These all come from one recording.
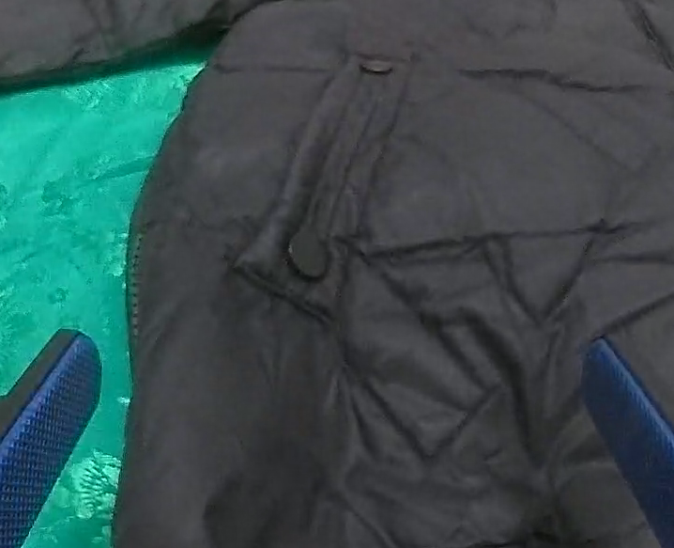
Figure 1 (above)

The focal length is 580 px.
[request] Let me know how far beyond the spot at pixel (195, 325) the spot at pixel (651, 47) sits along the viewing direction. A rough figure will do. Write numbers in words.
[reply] Eighteen centimetres
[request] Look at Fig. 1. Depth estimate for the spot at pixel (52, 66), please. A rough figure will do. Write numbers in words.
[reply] Twenty-seven centimetres
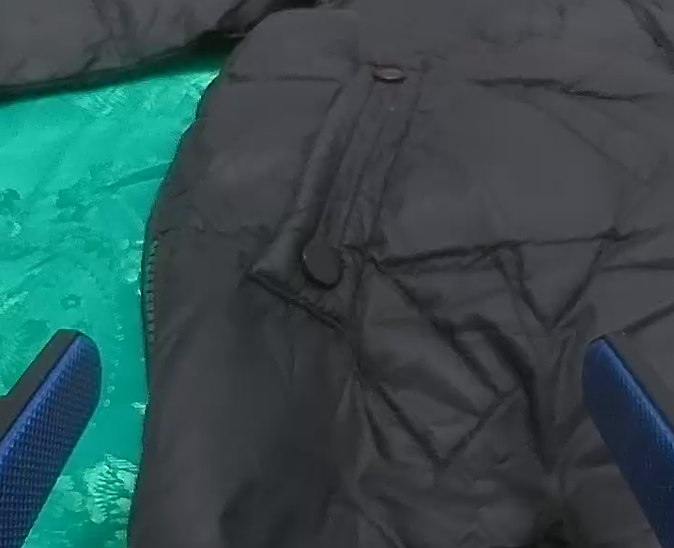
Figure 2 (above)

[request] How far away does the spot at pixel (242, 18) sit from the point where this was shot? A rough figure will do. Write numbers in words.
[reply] Thirty centimetres
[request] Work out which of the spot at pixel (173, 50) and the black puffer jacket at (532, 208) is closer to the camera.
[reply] The black puffer jacket at (532, 208)
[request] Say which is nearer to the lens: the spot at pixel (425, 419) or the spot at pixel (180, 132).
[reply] The spot at pixel (425, 419)
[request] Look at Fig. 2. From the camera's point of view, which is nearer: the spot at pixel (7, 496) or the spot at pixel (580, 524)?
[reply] The spot at pixel (7, 496)
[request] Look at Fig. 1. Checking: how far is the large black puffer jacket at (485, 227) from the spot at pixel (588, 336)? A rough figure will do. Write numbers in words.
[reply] Five centimetres
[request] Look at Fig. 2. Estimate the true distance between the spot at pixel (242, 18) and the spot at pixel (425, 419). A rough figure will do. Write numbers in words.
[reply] Twenty-four centimetres
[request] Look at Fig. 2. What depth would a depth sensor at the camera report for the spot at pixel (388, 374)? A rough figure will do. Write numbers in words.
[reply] Sixteen centimetres
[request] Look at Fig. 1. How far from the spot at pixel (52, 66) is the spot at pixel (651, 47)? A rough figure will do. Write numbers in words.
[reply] Thirty-six centimetres
